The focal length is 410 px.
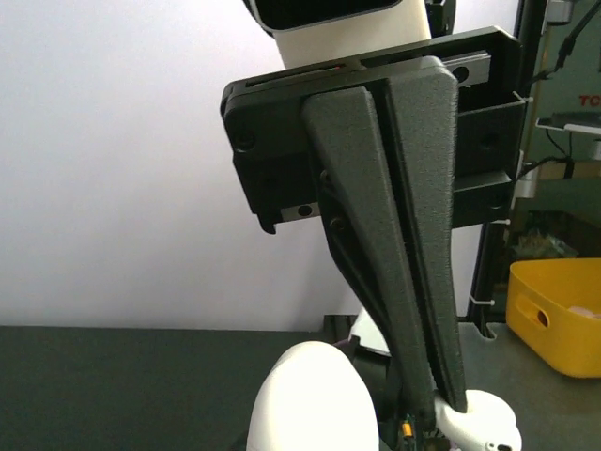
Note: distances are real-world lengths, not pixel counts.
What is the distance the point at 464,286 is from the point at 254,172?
724 millimetres

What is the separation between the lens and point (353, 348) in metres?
0.435

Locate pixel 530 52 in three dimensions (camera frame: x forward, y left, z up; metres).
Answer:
(0.623, -0.357, 0.269)

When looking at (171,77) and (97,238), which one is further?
(97,238)

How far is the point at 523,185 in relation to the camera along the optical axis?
68.7 centimetres

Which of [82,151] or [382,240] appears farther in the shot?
[82,151]

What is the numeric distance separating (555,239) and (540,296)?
2.495m

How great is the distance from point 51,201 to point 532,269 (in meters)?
0.888

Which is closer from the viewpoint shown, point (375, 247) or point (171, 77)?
point (375, 247)

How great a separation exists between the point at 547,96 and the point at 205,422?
2579 millimetres

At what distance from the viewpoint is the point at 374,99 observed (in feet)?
0.390

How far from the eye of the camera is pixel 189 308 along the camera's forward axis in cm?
78.9

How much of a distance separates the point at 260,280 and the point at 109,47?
0.463 meters

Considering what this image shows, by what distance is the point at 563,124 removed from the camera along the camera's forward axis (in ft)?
1.946

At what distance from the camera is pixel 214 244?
2.461 feet

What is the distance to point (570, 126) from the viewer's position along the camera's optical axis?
0.588 meters

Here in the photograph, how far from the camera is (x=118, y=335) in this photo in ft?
2.383

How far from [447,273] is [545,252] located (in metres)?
3.145

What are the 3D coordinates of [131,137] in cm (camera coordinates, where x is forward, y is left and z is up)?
(69.3, 28.3, 14.8)

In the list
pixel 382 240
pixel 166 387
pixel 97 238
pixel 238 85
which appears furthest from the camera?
pixel 97 238

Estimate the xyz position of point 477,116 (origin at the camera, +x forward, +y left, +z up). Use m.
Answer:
(0.138, -0.060, 0.037)

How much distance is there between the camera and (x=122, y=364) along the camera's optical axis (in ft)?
2.144

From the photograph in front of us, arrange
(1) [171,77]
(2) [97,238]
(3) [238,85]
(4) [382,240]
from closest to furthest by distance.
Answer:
(4) [382,240]
(3) [238,85]
(1) [171,77]
(2) [97,238]
